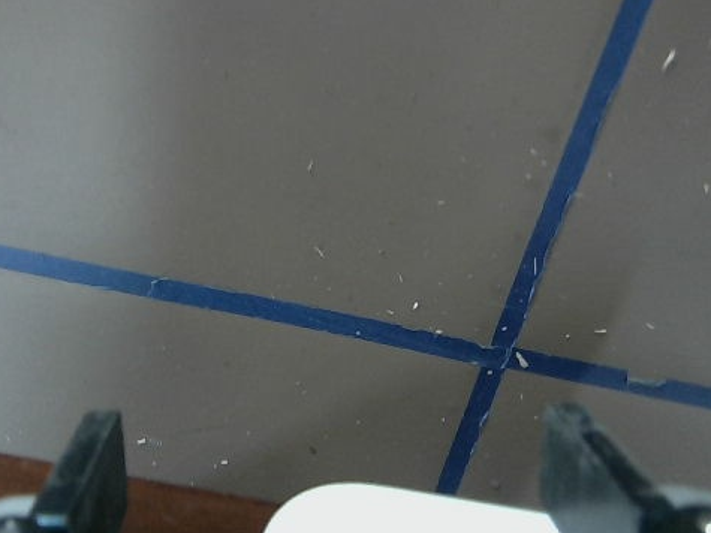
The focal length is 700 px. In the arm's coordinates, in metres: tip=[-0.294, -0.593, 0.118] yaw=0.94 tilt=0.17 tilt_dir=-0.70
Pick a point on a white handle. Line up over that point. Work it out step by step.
White handle: pixel (336, 524)
Where the gripper would land: (322, 238)
Offset right in the picture ~ 0.001 m
Offset up in the picture ~ -0.028 m
Picture right, in the arm's axes = (cos(yaw), sin(yaw)) = (cos(0.94), sin(0.94)) = (0.590, 0.808)
Picture up, in the arm's axes = (-sin(yaw), cos(yaw)) = (-0.808, 0.590)
Move = offset right * picture right + offset up * picture up = 0.001 * (0.590, 0.808) + (-0.028) * (-0.808, 0.590) = (0.023, -0.016) m
New position = tip + move = (-0.294, -0.593) + (0.023, -0.016) = (-0.271, -0.609) m
Distance to move = sqrt(0.023**2 + (-0.016)**2) = 0.028 m
Lined up already (within 0.02 m)? 0.028 >= 0.02, so no
